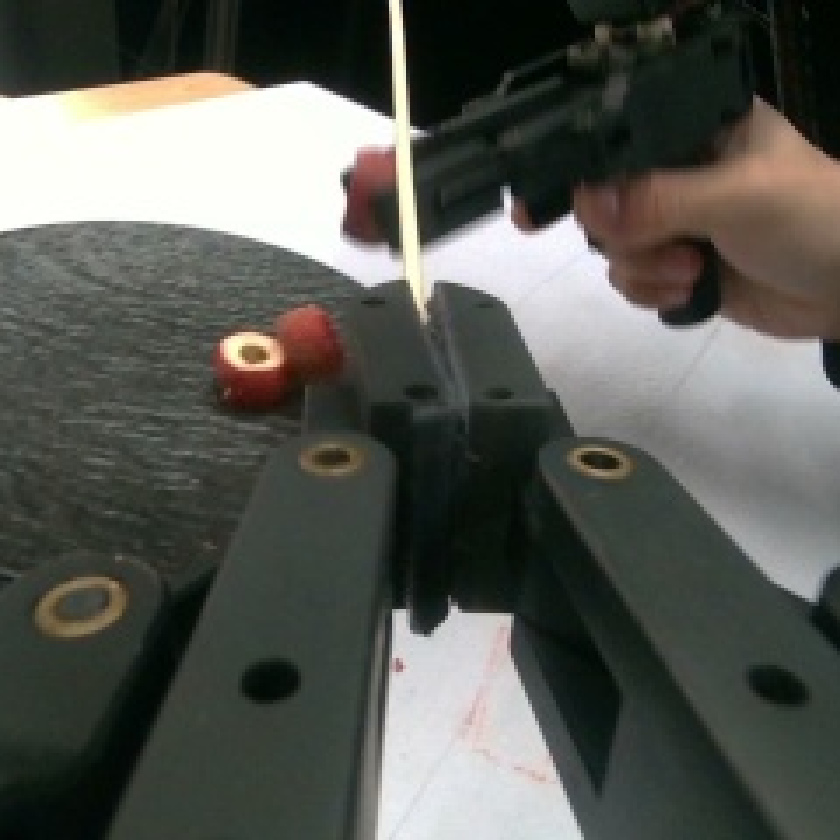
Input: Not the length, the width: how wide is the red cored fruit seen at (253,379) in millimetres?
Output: Approximately 25 millimetres.
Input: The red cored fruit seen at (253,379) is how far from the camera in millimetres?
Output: Approximately 271 millimetres.
